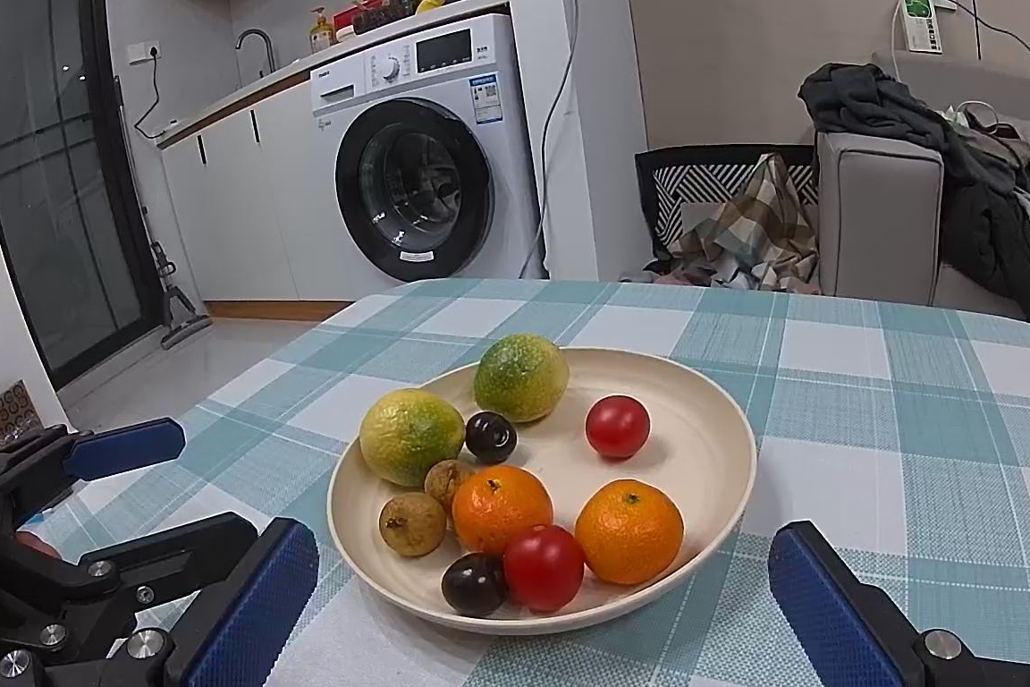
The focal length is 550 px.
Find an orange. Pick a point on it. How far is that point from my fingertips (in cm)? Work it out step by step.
Where the fingertips would meet: pixel (547, 527), depth ≈ 12.9 cm
Orange: pixel (629, 526), depth ≈ 17.4 cm
Forward = object depth - fingertip depth = 17.4 - 12.9 = 4.5 cm
Right of the fingertips ≈ 2.7 cm
Down from the fingertips ≈ 1.3 cm
Distance = sqrt(forward^2 + right^2 + down^2) = sqrt(4.5^2 + 2.7^2 + 1.3^2) = 5.4 cm
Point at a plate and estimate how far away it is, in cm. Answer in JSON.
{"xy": [698, 453], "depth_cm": 24.0}
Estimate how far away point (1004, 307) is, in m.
0.64
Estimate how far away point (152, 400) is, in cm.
135.7
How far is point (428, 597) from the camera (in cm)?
18.9
